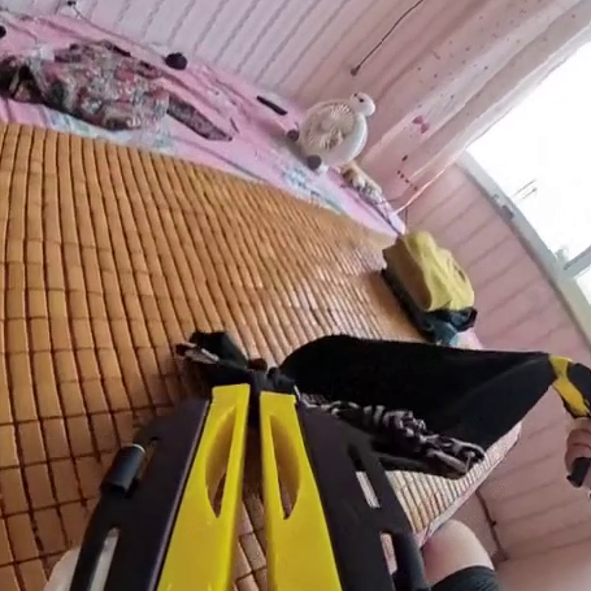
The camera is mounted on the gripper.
What's farther from the viewpoint: the point at (111, 174) or the point at (99, 412)? Answer in a sentence.
The more distant is the point at (111, 174).

What's the range from the camera to the point at (127, 400)? A rough figure will do. Answer in a sentence.
The camera is 14 inches from the point at (127, 400).

Give me the range from the camera to the point at (92, 468). A rough figure will do. Answer in a sentence.
It's roughly 11 inches from the lens.

